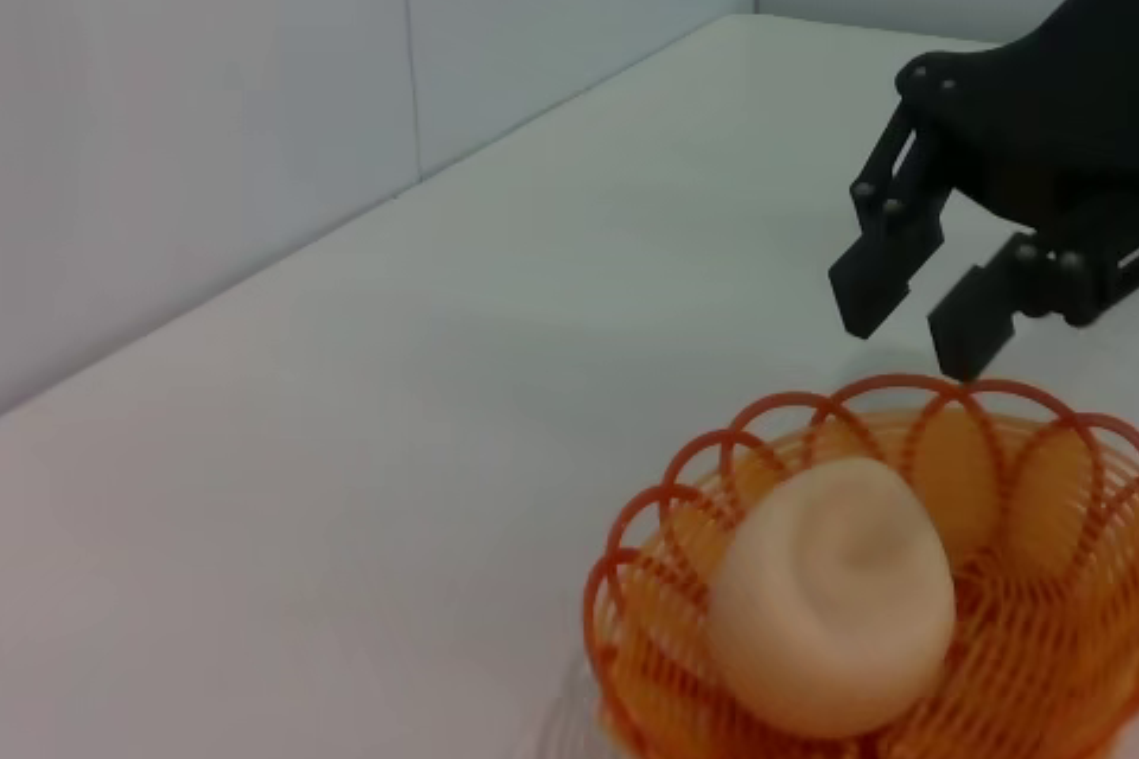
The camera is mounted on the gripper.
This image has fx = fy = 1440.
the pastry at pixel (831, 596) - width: 6 centimetres
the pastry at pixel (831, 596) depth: 33 centimetres
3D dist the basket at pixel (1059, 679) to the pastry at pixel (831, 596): 7 centimetres
